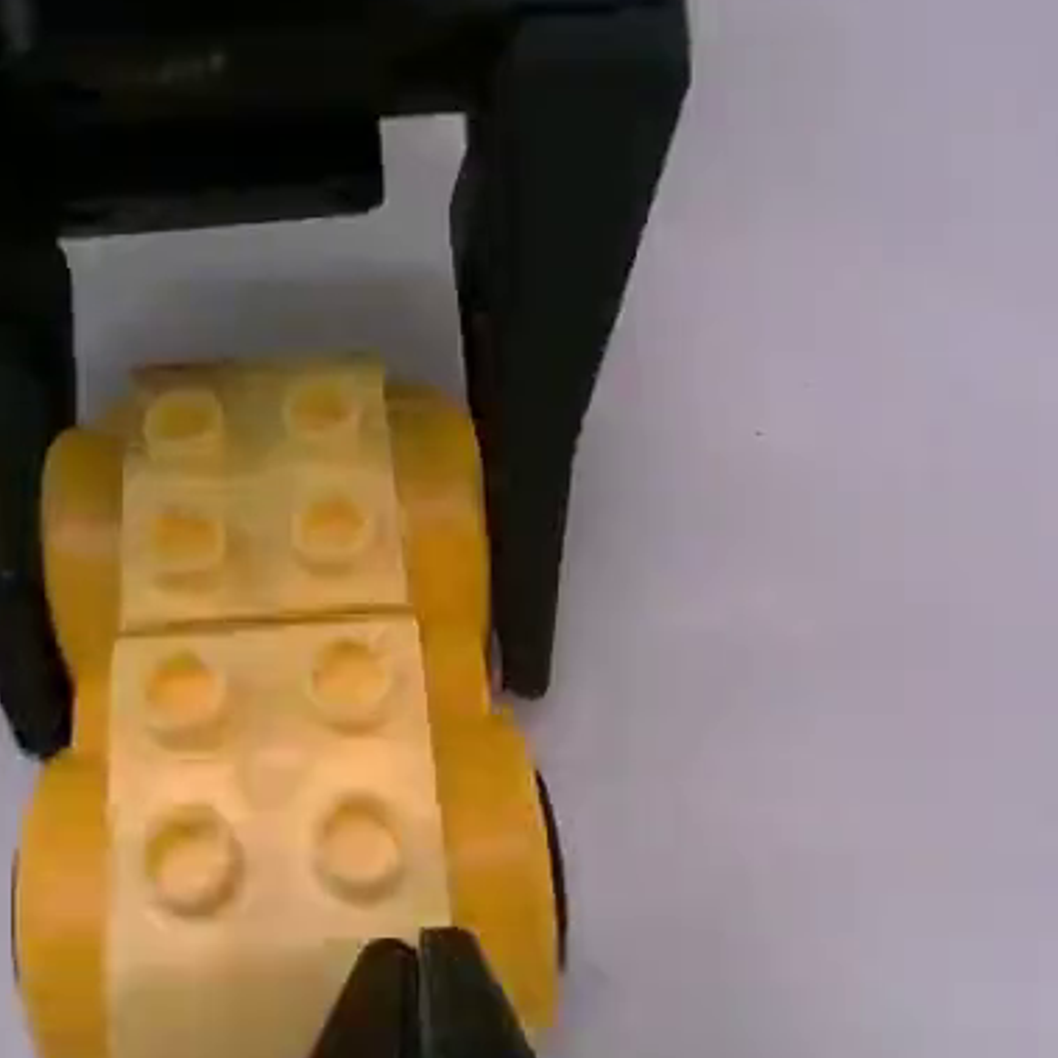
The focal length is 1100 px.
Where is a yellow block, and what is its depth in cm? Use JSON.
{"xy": [274, 783], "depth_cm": 10.9}
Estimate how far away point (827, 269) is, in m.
0.20
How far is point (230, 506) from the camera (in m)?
0.13
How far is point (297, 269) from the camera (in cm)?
20.3
